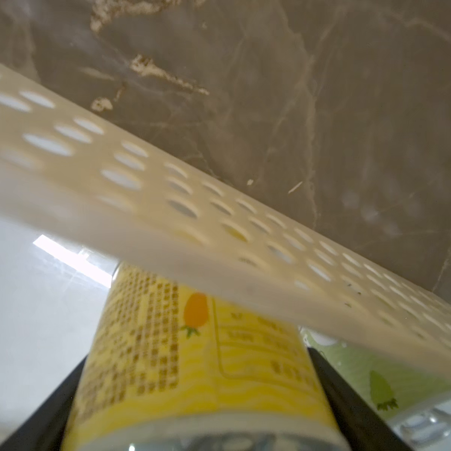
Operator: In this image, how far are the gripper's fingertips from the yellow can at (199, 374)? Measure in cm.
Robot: roughly 4.9 centimeters
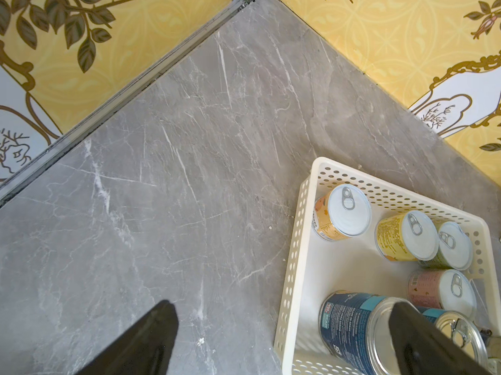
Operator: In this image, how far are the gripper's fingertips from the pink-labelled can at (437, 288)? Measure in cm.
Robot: roughly 36.7 centimeters
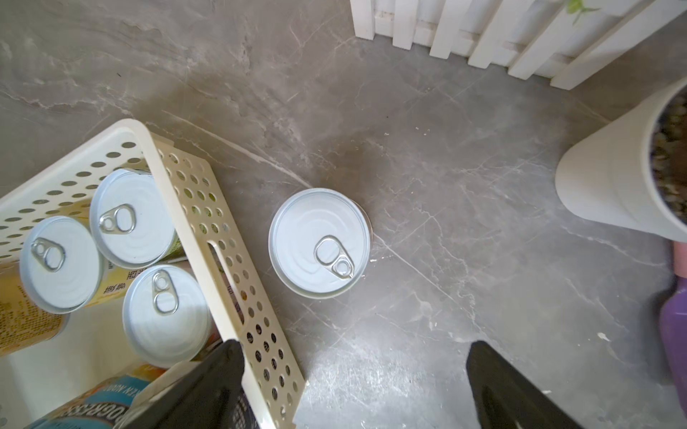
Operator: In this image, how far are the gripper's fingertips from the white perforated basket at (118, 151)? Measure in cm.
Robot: roughly 22.5 centimeters
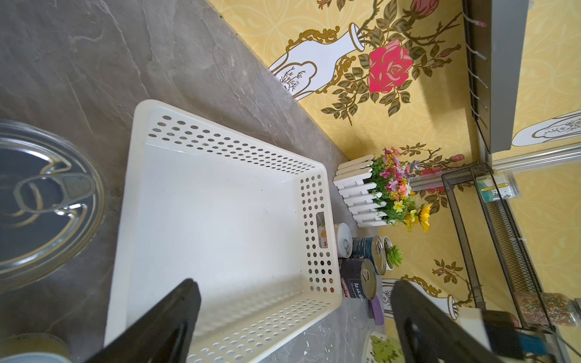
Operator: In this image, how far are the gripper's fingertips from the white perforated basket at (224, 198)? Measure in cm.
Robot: roughly 25.7 centimeters
